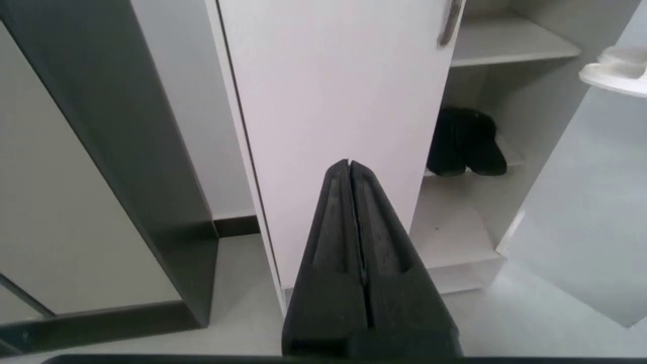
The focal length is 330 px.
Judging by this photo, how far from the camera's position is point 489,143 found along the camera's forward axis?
0.657 meters

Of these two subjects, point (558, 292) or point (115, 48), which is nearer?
point (115, 48)

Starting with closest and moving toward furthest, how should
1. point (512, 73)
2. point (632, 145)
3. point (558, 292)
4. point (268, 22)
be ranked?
point (268, 22) → point (632, 145) → point (512, 73) → point (558, 292)

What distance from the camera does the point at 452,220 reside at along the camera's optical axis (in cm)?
81.9

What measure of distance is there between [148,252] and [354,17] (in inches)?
19.49

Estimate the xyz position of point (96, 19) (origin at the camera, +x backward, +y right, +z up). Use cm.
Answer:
(-45.3, -31.4, 23.0)

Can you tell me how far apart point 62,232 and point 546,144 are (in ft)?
2.641

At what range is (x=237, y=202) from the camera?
0.913 metres

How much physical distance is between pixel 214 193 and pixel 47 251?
1.301ft

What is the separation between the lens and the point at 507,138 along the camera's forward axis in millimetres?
681

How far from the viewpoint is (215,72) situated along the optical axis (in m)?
0.661

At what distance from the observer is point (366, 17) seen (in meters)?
0.347

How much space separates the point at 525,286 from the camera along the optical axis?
85.9cm

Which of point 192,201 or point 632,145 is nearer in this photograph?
point 632,145

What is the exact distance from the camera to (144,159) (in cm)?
55.5

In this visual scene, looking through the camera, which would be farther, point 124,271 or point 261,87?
point 124,271

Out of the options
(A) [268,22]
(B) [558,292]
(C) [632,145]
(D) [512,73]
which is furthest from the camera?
(B) [558,292]

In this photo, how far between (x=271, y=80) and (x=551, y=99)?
1.566 ft

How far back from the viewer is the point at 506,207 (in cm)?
70.1

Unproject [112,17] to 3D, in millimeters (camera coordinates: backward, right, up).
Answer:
(-498, -320, 256)

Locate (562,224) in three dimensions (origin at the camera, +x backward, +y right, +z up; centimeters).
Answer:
(-60.8, 44.3, -7.3)

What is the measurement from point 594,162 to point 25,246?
907 millimetres

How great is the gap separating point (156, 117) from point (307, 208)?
34.5cm
